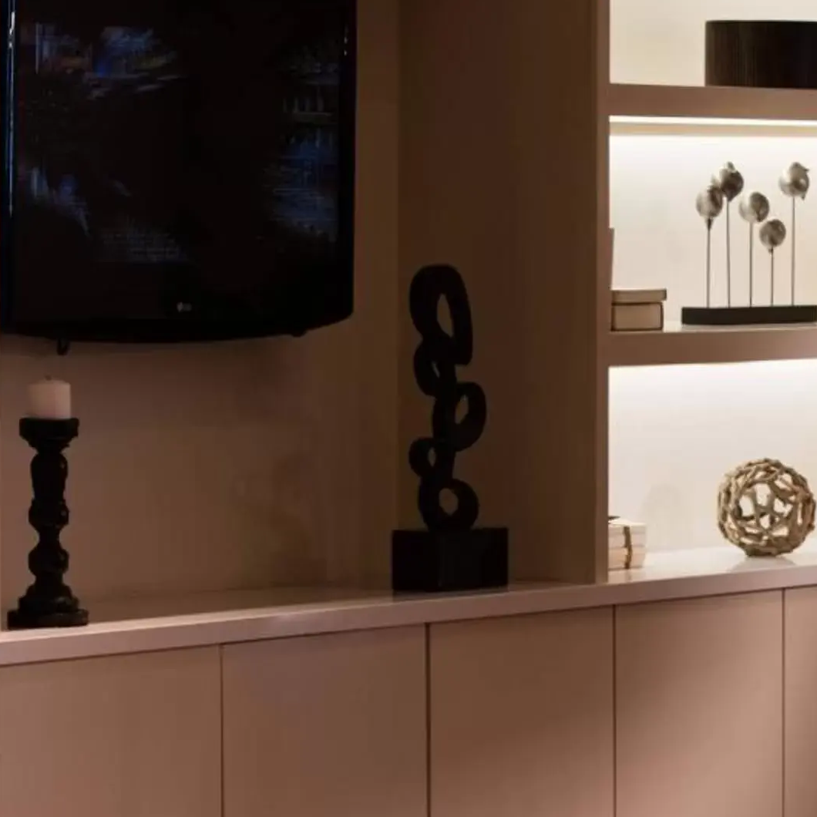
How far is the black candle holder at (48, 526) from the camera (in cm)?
625.4
